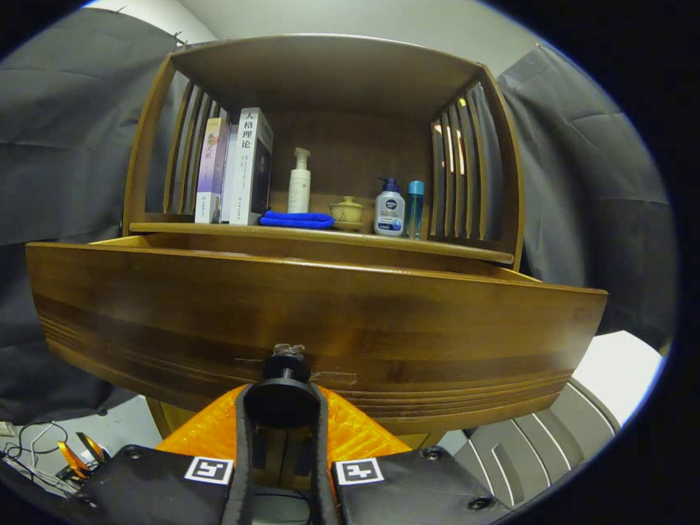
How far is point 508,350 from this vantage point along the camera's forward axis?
15.7 cm

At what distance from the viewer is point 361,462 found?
0.06 meters

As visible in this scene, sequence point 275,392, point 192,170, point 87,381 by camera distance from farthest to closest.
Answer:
1. point 87,381
2. point 192,170
3. point 275,392

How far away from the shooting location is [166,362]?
5.45 inches

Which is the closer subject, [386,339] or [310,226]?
[386,339]

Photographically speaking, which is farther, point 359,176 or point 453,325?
point 359,176

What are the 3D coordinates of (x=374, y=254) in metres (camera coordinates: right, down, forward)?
(0.031, -0.012, 0.336)

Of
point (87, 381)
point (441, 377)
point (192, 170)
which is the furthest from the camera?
point (87, 381)

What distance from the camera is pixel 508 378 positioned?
16.3 cm

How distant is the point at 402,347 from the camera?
149mm

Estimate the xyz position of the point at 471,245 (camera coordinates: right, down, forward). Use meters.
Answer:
(0.215, -0.037, 0.439)

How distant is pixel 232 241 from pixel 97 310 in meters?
0.21

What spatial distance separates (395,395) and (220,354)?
0.12m

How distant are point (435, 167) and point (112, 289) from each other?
2.210ft

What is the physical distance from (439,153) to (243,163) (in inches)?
18.00

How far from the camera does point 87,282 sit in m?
0.12

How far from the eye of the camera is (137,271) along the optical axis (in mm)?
126

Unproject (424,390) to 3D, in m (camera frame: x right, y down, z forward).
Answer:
(0.055, 0.095, 0.157)

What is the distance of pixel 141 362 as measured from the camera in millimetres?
137

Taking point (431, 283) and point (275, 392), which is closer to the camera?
point (275, 392)

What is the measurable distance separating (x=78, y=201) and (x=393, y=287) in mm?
974

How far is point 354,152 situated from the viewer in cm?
62.1

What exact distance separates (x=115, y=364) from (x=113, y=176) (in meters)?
0.86
